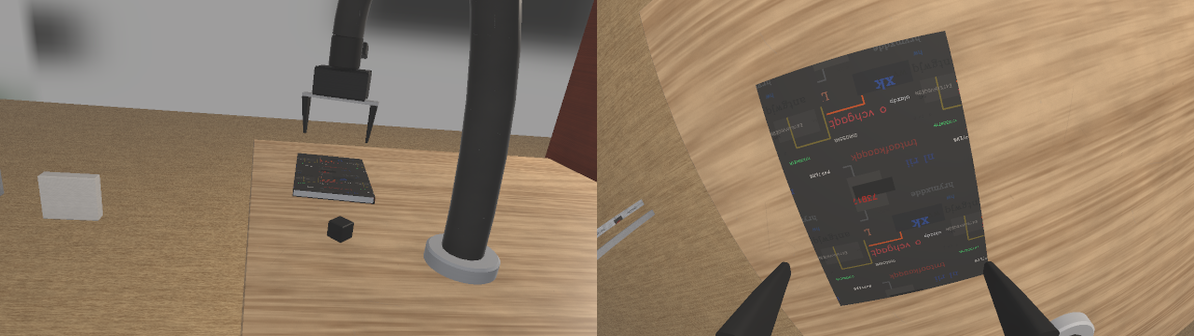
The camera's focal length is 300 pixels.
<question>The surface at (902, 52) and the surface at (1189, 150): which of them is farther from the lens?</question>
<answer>the surface at (1189, 150)</answer>
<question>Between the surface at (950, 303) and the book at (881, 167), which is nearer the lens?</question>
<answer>the book at (881, 167)</answer>
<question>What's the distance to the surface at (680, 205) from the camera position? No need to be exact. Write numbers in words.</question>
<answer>one hundred twenty-three centimetres</answer>
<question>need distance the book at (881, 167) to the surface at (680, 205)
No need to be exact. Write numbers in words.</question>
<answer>one hundred forty-eight centimetres</answer>
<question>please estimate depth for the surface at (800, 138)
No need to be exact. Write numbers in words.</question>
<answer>twenty-one centimetres</answer>
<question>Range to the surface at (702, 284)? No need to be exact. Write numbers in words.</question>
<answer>one hundred thirty-eight centimetres</answer>
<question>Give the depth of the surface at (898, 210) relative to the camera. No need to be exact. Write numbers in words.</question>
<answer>twenty-three centimetres</answer>
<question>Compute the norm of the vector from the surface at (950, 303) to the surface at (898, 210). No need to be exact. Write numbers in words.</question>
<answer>twelve centimetres</answer>
